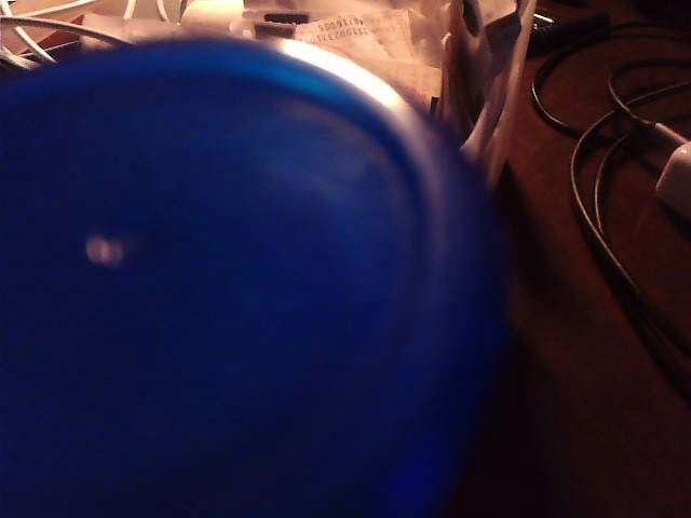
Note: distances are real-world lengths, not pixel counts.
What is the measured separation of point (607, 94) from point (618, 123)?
0.033 metres

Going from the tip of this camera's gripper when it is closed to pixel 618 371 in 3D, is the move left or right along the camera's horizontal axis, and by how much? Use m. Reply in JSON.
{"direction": "right", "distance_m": 0.106}

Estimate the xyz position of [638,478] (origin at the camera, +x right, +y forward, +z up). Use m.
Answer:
(0.091, 0.156, -0.070)

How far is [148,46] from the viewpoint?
0.243m

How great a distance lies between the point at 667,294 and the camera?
19.6cm

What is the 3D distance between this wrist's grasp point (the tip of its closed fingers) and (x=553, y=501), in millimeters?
100

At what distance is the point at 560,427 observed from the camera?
0.552 feet

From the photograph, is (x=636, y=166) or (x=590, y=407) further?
(x=636, y=166)

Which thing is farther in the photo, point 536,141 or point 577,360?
point 536,141

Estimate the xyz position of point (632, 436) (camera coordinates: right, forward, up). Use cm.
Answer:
(9.4, 16.5, -6.0)

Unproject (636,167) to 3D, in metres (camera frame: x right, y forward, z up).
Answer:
(0.141, 0.245, 0.045)

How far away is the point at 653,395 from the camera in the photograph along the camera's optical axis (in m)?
0.173

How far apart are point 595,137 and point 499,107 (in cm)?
13.2

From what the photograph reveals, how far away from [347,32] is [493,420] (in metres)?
0.166

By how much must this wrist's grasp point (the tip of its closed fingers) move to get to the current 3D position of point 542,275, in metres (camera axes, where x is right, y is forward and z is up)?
(0.090, 0.113, 0.029)

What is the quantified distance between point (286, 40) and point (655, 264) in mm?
181

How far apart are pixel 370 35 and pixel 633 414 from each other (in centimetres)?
17.9

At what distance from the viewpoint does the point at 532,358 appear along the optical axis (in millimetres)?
185

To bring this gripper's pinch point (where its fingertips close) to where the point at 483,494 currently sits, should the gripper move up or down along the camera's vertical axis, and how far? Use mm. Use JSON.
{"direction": "down", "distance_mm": 38}

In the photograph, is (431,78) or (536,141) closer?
(431,78)

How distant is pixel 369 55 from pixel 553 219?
0.112 metres

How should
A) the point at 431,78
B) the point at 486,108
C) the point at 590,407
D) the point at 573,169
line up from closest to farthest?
the point at 486,108 → the point at 590,407 → the point at 431,78 → the point at 573,169

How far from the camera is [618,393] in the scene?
17.4 cm

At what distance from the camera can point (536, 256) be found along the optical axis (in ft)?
0.708

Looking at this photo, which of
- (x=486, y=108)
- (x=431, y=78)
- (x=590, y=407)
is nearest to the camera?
(x=486, y=108)

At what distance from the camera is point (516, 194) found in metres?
0.242

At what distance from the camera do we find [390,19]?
0.217m
